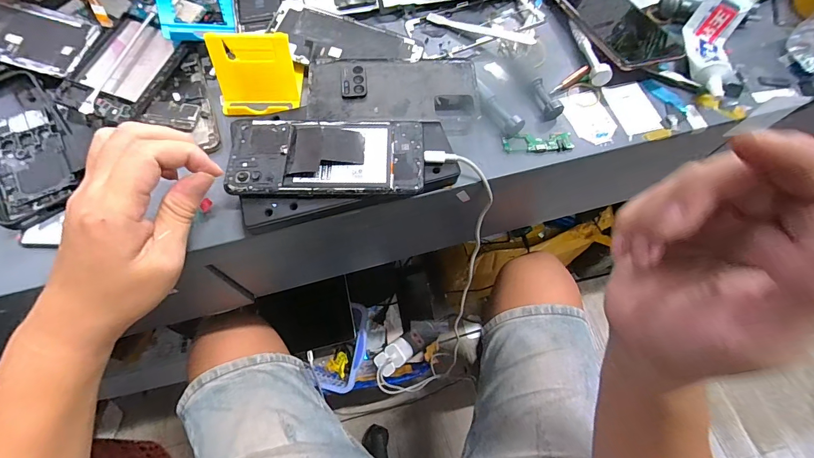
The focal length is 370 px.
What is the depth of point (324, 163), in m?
0.303
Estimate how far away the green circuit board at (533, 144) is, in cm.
34.2
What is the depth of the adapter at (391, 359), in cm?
71.6
